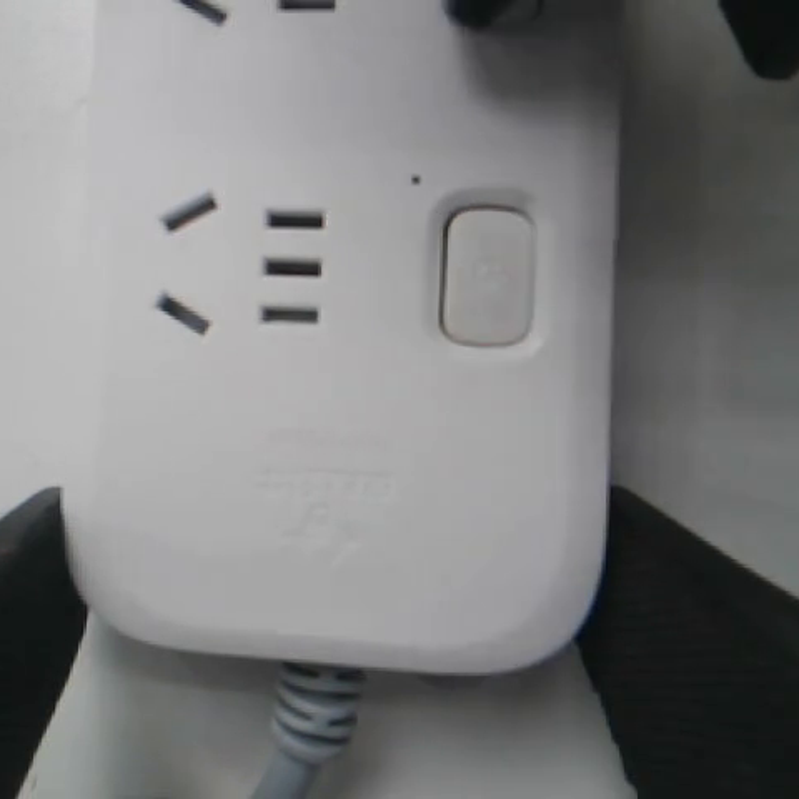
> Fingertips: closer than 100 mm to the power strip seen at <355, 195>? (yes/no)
Yes.
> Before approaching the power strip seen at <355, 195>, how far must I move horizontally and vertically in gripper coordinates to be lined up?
Right: 2 mm and up: 55 mm.
